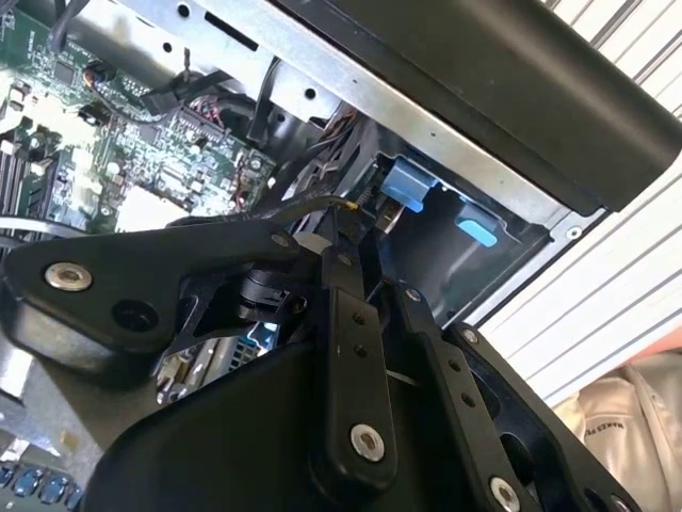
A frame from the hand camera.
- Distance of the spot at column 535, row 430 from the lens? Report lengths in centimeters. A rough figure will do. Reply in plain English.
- That's 9 cm.
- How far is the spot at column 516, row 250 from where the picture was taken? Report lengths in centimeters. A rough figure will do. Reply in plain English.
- Roughly 16 cm.
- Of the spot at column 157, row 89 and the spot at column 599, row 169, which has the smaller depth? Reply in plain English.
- Should be the spot at column 599, row 169.
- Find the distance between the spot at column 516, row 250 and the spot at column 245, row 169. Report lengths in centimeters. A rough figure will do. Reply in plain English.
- It's about 20 cm.
